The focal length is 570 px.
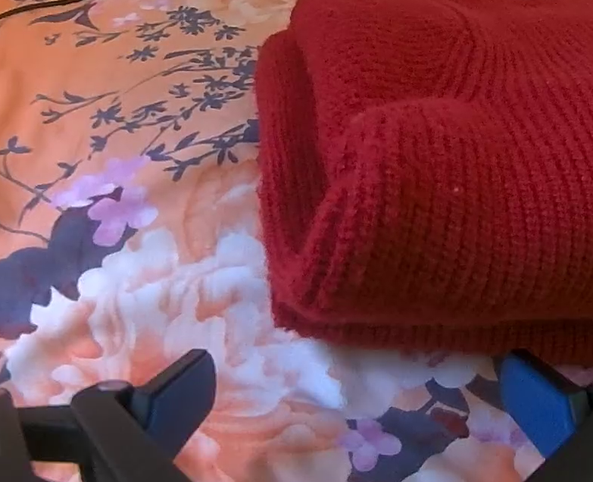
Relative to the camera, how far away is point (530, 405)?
11.4 centimetres

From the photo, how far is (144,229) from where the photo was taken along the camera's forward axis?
0.255 m

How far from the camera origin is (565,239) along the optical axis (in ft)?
0.447

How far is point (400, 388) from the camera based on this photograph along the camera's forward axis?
210 mm

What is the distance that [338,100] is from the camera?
177 millimetres

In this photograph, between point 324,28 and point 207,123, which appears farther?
point 207,123

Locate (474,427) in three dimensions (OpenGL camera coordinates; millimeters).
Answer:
(66, -72, -200)

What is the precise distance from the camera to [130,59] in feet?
1.124

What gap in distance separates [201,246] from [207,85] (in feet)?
0.394

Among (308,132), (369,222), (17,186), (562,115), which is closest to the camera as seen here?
(369,222)

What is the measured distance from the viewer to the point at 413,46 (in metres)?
0.203

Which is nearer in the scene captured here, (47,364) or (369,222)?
(369,222)

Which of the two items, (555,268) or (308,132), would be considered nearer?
(555,268)

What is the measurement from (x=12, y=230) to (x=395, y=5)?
0.208 metres

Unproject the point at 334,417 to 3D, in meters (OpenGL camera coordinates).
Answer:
(0.013, -0.065, -0.202)

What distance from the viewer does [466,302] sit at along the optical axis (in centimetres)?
13.9

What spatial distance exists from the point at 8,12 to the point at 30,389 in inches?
12.16

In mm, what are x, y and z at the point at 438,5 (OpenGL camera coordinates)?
(63, 109, -239)

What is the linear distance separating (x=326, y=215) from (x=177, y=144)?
179mm

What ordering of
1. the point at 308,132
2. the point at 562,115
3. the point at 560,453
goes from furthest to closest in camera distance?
the point at 308,132
the point at 562,115
the point at 560,453

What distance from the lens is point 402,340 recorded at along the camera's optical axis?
21.2 centimetres

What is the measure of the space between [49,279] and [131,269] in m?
0.039

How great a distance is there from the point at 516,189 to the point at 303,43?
0.116 metres
